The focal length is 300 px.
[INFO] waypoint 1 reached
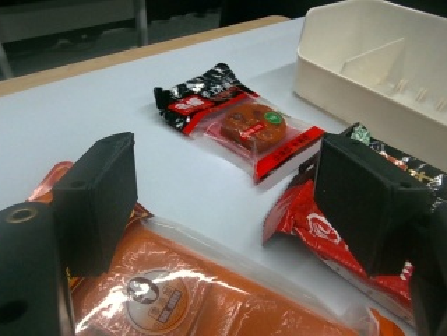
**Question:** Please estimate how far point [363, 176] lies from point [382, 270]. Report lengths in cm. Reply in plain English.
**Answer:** Between point [363, 176] and point [382, 270], the distance is 2.5 centimeters.

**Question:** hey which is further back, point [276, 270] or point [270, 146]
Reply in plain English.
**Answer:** In terms of distance to the camera, between point [276, 270] and point [270, 146] the larger belongs to point [270, 146].

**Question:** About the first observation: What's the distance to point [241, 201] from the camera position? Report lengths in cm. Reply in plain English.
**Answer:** The depth at point [241, 201] is 24.3 centimeters.

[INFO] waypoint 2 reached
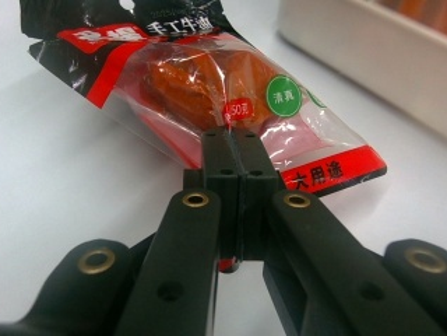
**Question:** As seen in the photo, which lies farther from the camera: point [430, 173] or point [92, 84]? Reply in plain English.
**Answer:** Between point [430, 173] and point [92, 84], the object deeper in the scene is point [430, 173].

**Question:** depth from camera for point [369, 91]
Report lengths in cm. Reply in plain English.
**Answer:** The distance from the camera to point [369, 91] is 19.5 centimeters.

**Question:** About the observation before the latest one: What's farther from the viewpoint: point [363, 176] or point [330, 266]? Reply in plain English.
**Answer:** Looking at point [363, 176] and point [330, 266], the one further back is point [330, 266].

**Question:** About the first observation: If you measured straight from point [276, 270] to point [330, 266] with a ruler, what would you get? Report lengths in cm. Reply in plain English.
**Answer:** The actual distance between point [276, 270] and point [330, 266] is close to 3.4 centimeters.

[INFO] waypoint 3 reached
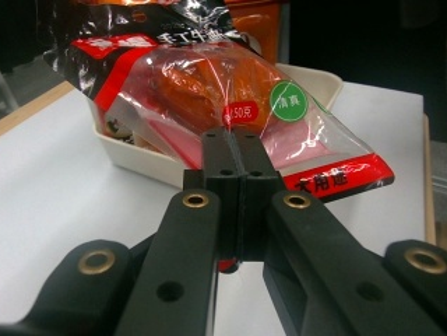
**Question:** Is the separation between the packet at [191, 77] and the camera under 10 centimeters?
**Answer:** no

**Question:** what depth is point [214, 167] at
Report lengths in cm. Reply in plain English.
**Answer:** The camera is separated from point [214, 167] by 8.7 centimeters.

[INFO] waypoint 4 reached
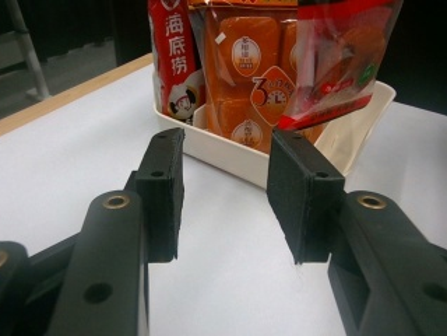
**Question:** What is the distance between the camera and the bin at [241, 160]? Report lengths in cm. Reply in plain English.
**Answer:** Along the camera's viewing axis, the bin at [241, 160] is 30.8 centimeters out.

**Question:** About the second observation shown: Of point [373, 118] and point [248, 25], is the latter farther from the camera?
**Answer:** yes

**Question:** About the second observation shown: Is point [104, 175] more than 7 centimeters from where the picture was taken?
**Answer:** yes

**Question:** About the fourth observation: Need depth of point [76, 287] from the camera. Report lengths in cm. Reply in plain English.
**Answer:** The depth at point [76, 287] is 5.1 centimeters.

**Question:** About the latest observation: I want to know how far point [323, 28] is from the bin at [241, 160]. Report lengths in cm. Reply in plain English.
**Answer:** The 3D distance between point [323, 28] and the bin at [241, 160] comes to 14.6 centimeters.

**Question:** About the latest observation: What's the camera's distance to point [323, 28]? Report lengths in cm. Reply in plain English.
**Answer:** The estimated depth of point [323, 28] from the camera is 19.6 centimeters.

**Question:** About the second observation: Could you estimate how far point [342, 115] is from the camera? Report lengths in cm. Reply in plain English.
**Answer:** The depth at point [342, 115] is 18.3 centimeters.

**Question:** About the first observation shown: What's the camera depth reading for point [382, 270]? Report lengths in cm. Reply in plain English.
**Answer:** Point [382, 270] appears at a camera distance of 8.2 centimeters.

